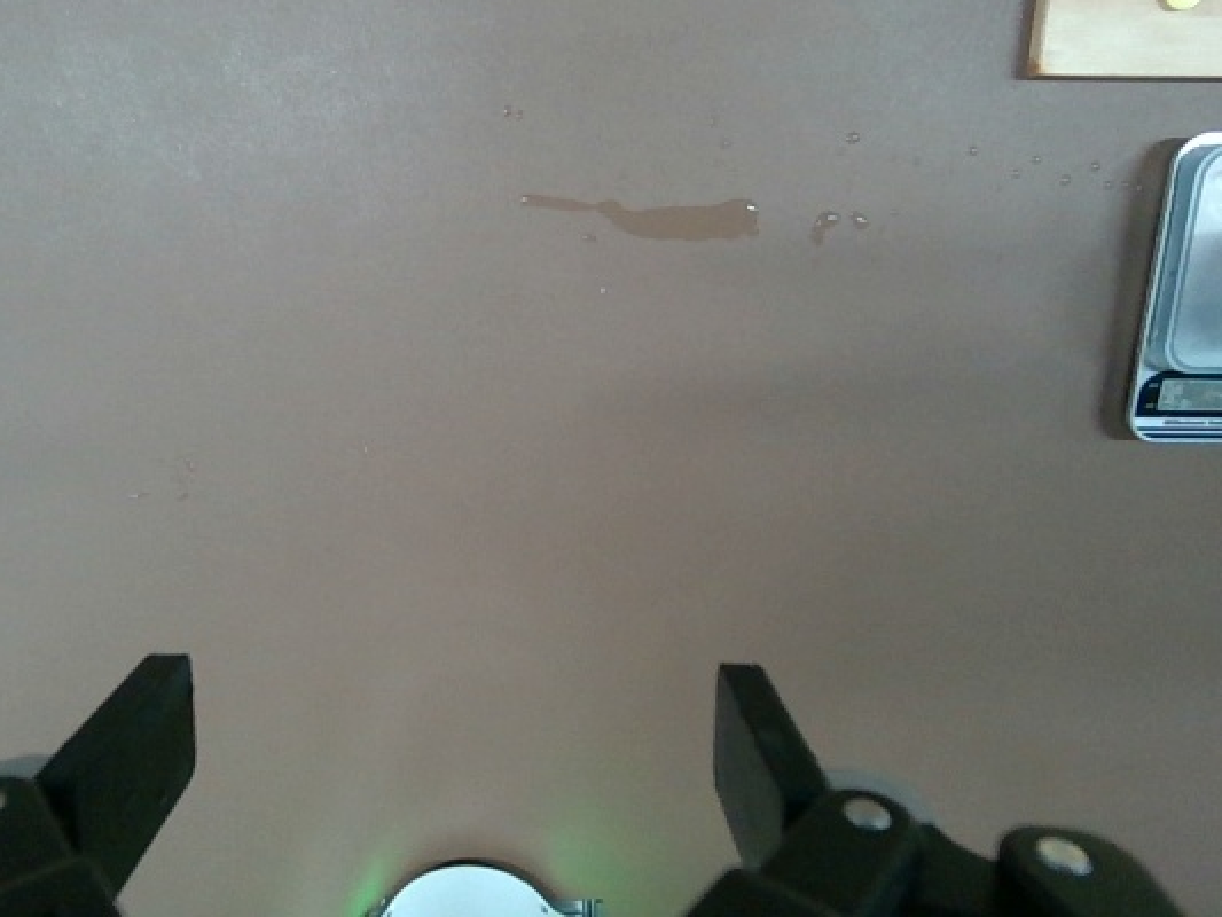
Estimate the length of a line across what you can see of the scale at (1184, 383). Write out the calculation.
True size ≈ 19.8 cm
Edges: (1183, 145), (1183, 441)
Apparent size = 441 - 145 = 296 px
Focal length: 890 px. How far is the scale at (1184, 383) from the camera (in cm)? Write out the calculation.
Distance = focal length * true size / apparent size = 890 * 19.8 / 296 = 59.5 cm
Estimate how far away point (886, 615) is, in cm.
65.9
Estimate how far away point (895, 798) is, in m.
0.694
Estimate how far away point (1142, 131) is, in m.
0.573
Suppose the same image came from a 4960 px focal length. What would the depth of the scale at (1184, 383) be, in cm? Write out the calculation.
Distance = focal length * true size / apparent size = 4960 * 19.8 / 296 = 331.8 cm
